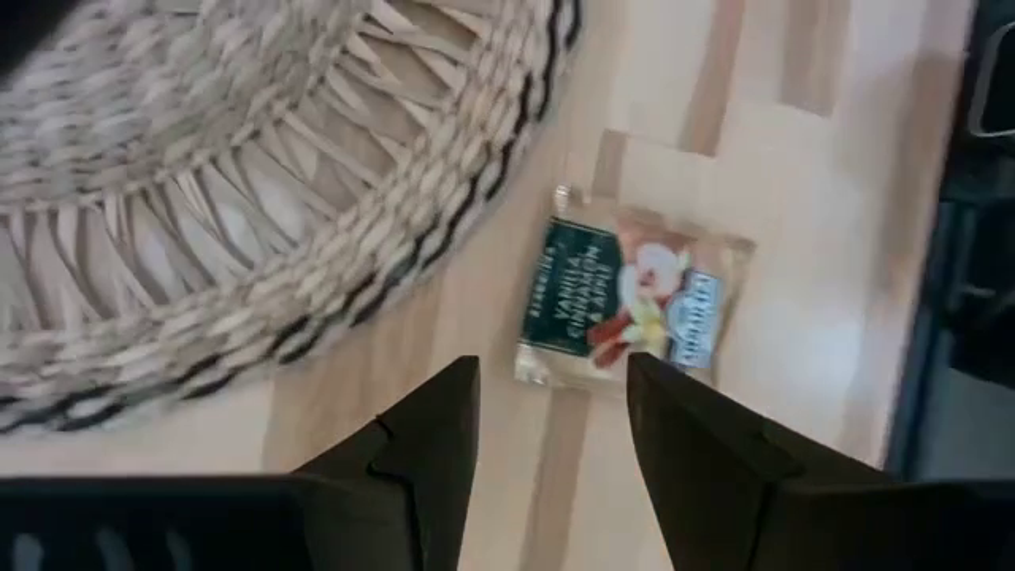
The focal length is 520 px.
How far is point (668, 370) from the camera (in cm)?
9.6
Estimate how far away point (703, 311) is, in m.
0.192
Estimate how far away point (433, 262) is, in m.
0.168
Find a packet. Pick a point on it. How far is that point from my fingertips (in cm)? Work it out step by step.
Where the fingertips would meet: at (558, 381), depth ≈ 11.0 cm
Packet: at (636, 287), depth ≈ 18.5 cm
Forward = object depth − fingertip depth = 18.5 − 11.0 = 7.5 cm
Right of the fingertips ≈ 3.5 cm
Down from the fingertips ≈ -2.0 cm
Total distance = √(forward² + right² + down²) = √(7.5² + 3.5² + (-2.0)²) = 8.5 cm
